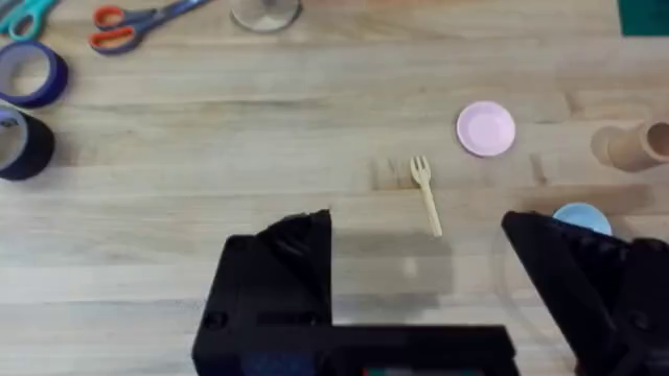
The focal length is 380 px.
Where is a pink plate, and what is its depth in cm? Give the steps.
Location: (486, 127)
Opposite edges: (456, 128), (515, 128)
Span in the image = 515 − 456 = 59 px
True span ≈ 8.1 cm
Depth = focal length × true span / span in the image = 380 × 8.1 / 59 = 52.2 cm
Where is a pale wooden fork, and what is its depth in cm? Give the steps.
Location: (425, 193)
Opposite edges: (417, 155), (433, 235)
Span in the image = √((433 − 417)² + (235 − 155)²) = 82 px
True span ≈ 11.0 cm
Depth = focal length × true span / span in the image = 380 × 11.0 / 82 = 51.0 cm
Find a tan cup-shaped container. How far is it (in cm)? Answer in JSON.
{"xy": [632, 146], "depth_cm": 48.1}
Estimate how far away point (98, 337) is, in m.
0.484
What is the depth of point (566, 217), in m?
0.501
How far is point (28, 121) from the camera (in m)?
0.497
